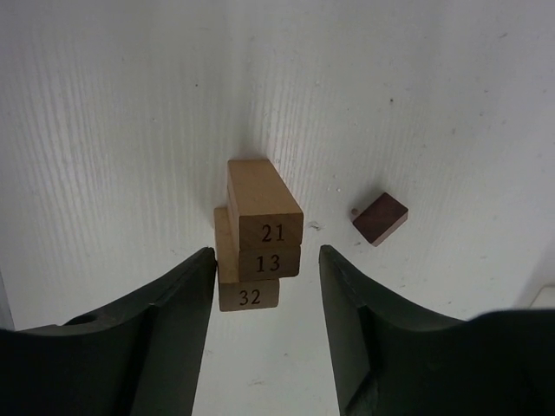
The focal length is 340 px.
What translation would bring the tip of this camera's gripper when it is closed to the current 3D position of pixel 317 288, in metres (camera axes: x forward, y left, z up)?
(0.091, -0.032, -0.035)

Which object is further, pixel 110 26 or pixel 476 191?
pixel 476 191

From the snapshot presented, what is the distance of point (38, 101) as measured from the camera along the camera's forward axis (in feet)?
0.53

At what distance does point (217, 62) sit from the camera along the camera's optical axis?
0.17 metres

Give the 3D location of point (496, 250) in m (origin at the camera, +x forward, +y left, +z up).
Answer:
(0.260, -0.166, -0.030)

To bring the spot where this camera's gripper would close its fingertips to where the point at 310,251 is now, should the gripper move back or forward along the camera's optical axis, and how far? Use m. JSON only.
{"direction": "forward", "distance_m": 0.077}

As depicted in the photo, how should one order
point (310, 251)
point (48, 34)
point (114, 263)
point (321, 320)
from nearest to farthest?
point (48, 34) < point (114, 263) < point (310, 251) < point (321, 320)

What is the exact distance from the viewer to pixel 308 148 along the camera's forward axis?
197mm

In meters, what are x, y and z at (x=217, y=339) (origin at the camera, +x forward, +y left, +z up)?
(0.241, 0.044, -0.091)

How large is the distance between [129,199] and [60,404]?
15.2 centimetres

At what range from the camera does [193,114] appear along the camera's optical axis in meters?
0.18

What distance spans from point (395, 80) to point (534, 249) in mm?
189

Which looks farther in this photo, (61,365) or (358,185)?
(358,185)

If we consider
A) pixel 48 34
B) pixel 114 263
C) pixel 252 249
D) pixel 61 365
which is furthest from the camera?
pixel 114 263

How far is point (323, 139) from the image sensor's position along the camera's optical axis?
196mm

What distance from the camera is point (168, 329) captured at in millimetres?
85

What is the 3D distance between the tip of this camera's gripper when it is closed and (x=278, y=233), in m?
0.02

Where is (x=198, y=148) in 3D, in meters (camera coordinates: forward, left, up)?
(0.184, 0.044, 0.033)

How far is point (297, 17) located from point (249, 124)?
0.06m

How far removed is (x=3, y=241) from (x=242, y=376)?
7.12 inches

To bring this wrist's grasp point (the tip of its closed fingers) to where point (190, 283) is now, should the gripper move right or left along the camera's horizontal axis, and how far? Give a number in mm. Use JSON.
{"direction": "left", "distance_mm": 22}

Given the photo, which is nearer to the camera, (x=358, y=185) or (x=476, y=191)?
(x=358, y=185)

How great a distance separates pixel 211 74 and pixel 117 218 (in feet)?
0.31

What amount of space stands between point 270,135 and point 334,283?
0.11 metres

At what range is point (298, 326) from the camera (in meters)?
0.25

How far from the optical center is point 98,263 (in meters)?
0.20

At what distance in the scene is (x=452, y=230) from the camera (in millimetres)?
243
